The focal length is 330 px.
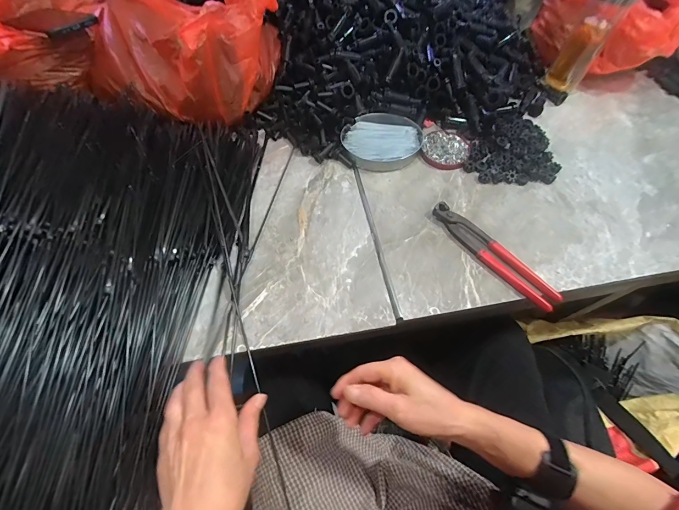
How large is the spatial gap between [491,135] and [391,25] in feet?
0.863

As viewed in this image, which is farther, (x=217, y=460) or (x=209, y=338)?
(x=209, y=338)

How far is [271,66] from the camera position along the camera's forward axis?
566 millimetres

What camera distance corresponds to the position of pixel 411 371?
346mm

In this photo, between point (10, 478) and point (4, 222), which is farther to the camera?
point (4, 222)

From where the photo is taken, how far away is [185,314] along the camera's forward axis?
0.403m

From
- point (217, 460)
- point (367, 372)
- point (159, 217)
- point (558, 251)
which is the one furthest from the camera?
point (558, 251)

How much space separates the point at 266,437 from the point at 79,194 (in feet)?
1.326

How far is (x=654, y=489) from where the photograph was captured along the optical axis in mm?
305

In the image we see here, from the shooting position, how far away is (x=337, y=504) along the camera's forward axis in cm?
44.6

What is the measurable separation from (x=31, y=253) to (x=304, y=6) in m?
0.565

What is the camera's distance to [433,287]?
440 millimetres

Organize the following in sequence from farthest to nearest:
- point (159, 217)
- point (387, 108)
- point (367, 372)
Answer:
1. point (387, 108)
2. point (159, 217)
3. point (367, 372)

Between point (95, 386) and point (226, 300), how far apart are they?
0.503 feet

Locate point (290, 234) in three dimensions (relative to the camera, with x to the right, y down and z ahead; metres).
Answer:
(-0.070, -0.030, 0.472)

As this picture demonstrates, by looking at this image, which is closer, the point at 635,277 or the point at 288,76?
the point at 635,277

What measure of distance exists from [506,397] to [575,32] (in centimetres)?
66.2

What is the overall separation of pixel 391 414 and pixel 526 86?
2.070 feet

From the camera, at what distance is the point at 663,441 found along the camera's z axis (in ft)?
1.860

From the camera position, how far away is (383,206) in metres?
0.503

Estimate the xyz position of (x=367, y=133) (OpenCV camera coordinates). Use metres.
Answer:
(0.047, -0.202, 0.547)

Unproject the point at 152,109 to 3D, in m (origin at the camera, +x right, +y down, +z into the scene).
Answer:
(-0.289, -0.225, 0.509)

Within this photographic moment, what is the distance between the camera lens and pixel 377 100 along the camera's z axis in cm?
56.0
